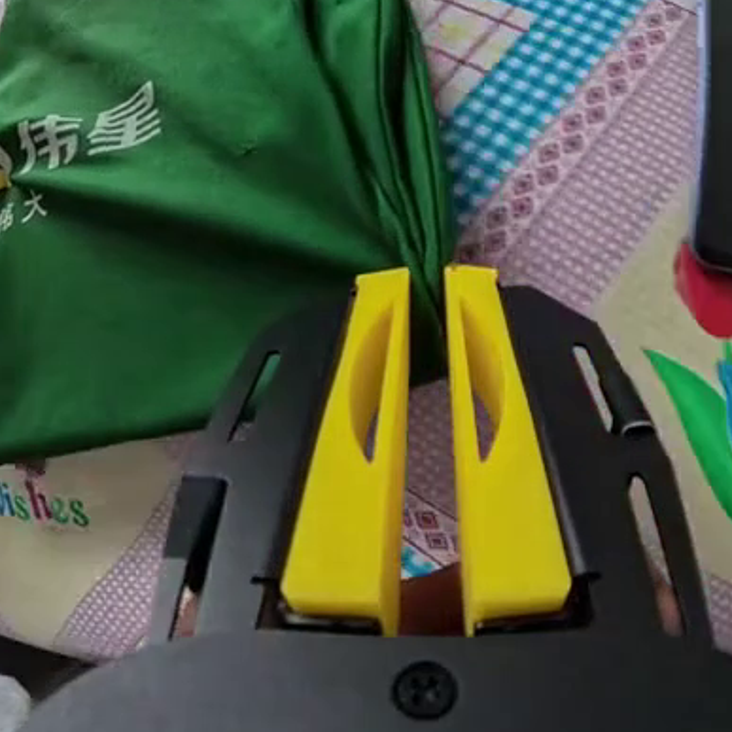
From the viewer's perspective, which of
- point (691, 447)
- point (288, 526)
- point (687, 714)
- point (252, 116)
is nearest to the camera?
point (687, 714)

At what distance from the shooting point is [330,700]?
0.050 m

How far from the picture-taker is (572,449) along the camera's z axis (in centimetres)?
7.7

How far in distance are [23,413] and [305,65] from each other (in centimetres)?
19.2

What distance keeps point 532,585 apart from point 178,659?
4.3 cm

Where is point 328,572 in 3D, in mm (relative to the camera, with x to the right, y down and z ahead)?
(-5, 27, 68)

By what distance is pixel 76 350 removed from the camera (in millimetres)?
208

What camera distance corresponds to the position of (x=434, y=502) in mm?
166

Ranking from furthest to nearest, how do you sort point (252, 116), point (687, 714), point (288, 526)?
point (252, 116)
point (288, 526)
point (687, 714)

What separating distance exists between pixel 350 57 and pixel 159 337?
5.19 inches

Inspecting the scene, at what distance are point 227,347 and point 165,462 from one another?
0.057m

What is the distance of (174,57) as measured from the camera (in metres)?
0.219

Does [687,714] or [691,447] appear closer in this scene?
[687,714]

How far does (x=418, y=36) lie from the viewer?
0.183 m

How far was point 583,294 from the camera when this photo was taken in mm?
159

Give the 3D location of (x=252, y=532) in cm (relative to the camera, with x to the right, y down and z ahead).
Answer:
(-1.6, 2.3, 7.3)

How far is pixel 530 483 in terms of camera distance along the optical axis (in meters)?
0.074

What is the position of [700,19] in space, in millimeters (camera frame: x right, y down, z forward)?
(129, -132, 150)

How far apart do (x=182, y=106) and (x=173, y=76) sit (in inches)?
0.90

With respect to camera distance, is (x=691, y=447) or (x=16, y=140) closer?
(x=691, y=447)

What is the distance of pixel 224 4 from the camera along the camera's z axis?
0.716 ft

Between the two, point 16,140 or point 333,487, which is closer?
point 333,487

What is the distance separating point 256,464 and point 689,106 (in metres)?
0.185
